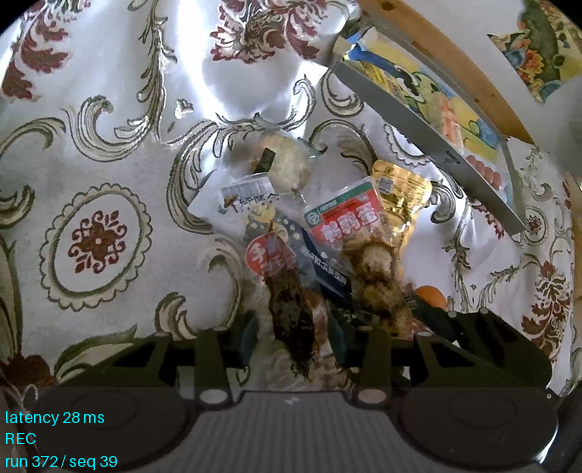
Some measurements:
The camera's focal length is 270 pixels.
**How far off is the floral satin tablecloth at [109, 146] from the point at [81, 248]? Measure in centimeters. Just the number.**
7.4

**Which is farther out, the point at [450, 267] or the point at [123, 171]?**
point at [450, 267]

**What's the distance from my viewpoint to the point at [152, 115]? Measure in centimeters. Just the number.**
15.0

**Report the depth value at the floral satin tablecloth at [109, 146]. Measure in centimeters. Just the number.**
14.0

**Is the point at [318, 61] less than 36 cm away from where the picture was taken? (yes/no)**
Yes

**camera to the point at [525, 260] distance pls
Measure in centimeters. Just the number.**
32.9

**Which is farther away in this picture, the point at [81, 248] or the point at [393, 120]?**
point at [393, 120]

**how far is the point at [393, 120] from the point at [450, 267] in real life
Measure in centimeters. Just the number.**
18.2

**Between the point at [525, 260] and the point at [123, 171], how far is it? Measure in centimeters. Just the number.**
53.8

